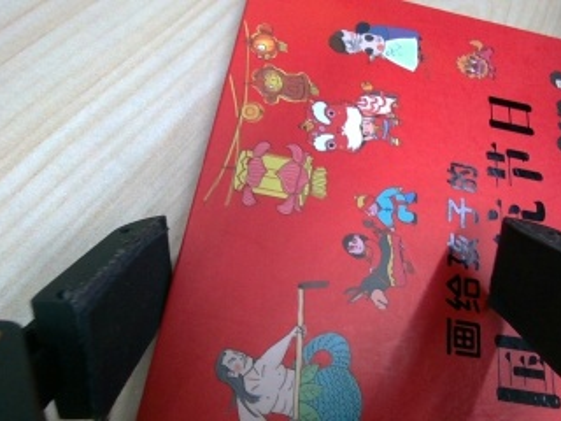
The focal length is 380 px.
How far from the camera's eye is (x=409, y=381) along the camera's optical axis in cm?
8.2

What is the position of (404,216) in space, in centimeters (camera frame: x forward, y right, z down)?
(9.6, 3.2, 0.2)

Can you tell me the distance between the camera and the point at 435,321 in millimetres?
87

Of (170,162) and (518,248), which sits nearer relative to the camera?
(518,248)

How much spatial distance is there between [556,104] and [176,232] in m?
0.131

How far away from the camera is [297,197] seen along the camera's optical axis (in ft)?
0.312

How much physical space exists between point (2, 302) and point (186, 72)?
0.273 ft

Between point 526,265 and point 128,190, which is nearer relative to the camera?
point 526,265

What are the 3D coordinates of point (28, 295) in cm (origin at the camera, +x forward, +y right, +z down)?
(9.9, -6.4, 2.2)

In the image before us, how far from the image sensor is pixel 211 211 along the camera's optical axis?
0.302ft

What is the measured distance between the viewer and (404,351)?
8.4 cm

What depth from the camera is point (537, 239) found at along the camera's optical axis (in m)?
0.074

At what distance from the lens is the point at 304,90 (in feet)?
0.350

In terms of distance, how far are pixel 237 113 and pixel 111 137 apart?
0.136 feet

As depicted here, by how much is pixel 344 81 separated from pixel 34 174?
3.61 inches

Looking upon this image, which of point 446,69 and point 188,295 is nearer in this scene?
point 188,295

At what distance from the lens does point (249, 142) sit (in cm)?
9.9

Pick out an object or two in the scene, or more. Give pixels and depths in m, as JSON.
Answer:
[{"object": "cover", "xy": [347, 176], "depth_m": 0.098}]
